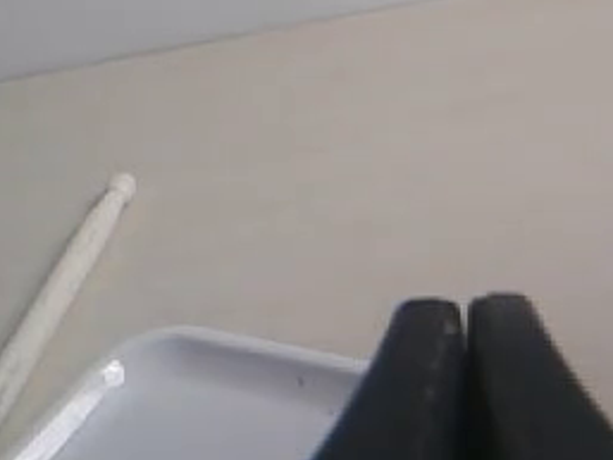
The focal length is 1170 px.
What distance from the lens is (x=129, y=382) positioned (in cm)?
47.0

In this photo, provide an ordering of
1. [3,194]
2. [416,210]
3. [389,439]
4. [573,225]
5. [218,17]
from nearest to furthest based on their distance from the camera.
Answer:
[389,439] < [573,225] < [416,210] < [3,194] < [218,17]

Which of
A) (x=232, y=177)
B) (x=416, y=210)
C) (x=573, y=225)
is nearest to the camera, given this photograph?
(x=573, y=225)

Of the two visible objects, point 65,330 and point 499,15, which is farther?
point 499,15

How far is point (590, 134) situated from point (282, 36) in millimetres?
240

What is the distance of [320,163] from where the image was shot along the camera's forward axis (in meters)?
0.567

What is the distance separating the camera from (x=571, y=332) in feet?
1.383

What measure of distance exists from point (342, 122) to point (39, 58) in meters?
0.236

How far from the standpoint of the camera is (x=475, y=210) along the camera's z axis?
49.9 centimetres

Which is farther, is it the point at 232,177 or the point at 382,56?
the point at 382,56

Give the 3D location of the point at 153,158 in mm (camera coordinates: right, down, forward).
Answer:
(-78, -37, 619)

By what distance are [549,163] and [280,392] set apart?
0.161 meters

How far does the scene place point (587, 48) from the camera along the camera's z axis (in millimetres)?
586

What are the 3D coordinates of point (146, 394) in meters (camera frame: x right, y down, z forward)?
(-0.058, 0.060, 0.462)

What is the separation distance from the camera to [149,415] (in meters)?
0.452

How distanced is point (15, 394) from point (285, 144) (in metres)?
0.177

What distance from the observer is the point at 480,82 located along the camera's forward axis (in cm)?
58.7

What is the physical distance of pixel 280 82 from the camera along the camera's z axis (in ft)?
2.133

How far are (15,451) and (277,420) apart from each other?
94mm

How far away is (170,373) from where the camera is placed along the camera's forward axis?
0.467m

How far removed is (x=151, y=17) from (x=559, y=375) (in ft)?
2.089

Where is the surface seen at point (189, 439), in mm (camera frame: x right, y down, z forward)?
(-40, 72, 436)
